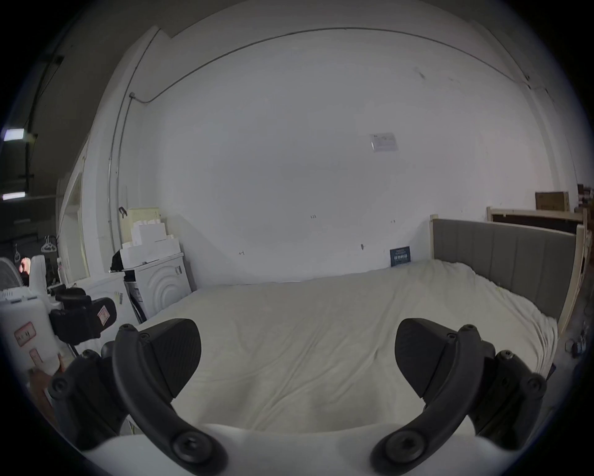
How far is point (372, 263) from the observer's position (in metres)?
1.285

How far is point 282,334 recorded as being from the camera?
0.650 meters

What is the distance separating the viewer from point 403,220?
47.73 inches

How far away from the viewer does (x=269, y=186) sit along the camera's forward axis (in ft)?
4.417

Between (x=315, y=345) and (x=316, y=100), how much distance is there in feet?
5.536

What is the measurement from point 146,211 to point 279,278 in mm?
1393

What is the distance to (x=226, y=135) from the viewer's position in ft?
4.427

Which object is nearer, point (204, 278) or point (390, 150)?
point (390, 150)

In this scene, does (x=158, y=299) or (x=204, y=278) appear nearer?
(x=158, y=299)

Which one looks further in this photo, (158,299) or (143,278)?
(158,299)

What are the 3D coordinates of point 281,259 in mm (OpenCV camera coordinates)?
(-127, 171, 1392)

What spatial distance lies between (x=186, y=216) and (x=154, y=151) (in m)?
1.053

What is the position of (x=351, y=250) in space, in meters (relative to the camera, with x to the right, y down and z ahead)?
(0.418, 0.091, 1.301)

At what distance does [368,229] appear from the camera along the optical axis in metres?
1.267

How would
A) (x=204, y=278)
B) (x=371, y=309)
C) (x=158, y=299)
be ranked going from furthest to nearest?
(x=204, y=278), (x=158, y=299), (x=371, y=309)

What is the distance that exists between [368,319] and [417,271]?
56.3cm

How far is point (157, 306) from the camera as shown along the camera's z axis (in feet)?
3.306

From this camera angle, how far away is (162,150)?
58.26 inches

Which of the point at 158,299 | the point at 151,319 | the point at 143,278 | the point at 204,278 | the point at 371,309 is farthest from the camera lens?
the point at 204,278

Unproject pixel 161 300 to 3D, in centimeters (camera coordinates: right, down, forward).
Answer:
(-107.6, 49.3, 106.3)

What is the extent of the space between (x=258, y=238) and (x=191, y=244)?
0.735 metres

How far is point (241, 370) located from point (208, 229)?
1299 mm

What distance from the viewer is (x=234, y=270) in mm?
1471
